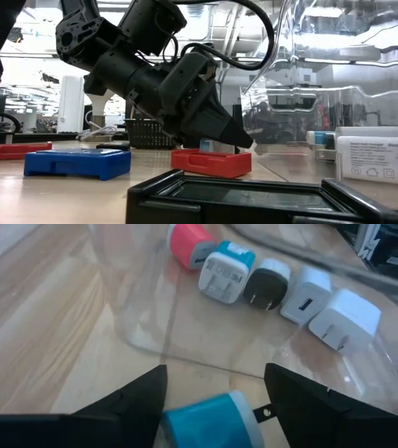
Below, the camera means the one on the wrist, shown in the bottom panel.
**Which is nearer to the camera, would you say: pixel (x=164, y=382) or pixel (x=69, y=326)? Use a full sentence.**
Between pixel (x=164, y=382) and pixel (x=69, y=326), the one that comes first in depth is pixel (x=164, y=382).

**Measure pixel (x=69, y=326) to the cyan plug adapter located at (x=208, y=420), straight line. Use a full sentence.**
The cyan plug adapter located at (x=208, y=420) lies at a distance from pixel (x=69, y=326) of about 4.2 inches.

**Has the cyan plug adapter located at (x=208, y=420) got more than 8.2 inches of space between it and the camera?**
No.

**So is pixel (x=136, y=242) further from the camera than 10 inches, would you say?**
No.

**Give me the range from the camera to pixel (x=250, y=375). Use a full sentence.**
Relative to the camera, pixel (x=250, y=375) sits at a depth of 5.5 inches.

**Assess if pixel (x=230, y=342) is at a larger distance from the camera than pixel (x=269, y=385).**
Yes.

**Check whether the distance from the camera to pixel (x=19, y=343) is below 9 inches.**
Yes.

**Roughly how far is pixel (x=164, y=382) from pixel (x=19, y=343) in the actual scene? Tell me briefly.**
distance from pixel (x=164, y=382) to pixel (x=19, y=343) is roughly 3.5 inches

